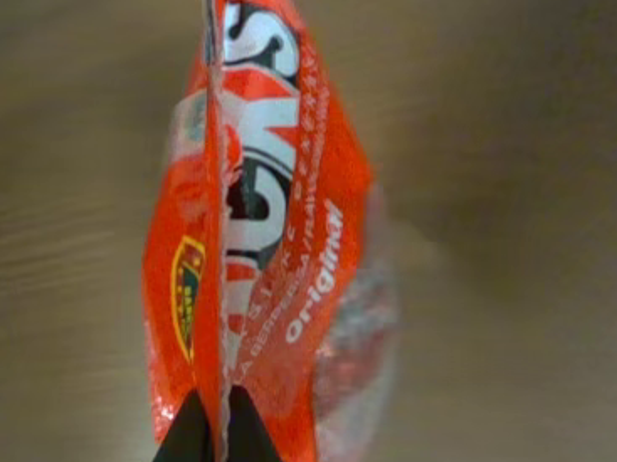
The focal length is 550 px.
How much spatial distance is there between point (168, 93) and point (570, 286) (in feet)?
0.62

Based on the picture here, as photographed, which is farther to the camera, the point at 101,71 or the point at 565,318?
the point at 101,71

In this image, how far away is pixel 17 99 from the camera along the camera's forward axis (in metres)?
0.27

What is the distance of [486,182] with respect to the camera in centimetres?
22.6

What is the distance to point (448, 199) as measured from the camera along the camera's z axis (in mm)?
230

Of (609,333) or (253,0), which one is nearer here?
(253,0)

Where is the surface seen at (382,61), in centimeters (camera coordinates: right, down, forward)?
(2.9, -7.0, 23.1)

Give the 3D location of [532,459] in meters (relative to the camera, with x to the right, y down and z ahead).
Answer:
(0.086, 0.090, 0.230)

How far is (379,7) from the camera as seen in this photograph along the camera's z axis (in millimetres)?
230

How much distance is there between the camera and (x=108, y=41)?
0.849ft

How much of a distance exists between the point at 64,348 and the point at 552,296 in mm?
230

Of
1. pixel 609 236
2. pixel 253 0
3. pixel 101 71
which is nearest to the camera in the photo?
pixel 253 0

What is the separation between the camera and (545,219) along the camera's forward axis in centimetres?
22.3

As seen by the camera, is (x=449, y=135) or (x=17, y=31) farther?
(x=17, y=31)

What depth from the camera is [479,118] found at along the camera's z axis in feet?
0.74

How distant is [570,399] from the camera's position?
0.741 ft

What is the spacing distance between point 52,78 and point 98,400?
17.1 centimetres

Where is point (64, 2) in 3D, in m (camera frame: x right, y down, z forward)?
(-0.125, -0.118, 0.263)

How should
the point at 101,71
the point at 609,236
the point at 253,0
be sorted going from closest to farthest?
the point at 253,0, the point at 609,236, the point at 101,71

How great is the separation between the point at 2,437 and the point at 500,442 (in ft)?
0.85

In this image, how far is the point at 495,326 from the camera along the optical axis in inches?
9.04

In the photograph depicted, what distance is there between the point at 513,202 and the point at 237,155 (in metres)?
0.15

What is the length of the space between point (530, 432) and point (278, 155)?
0.586ft
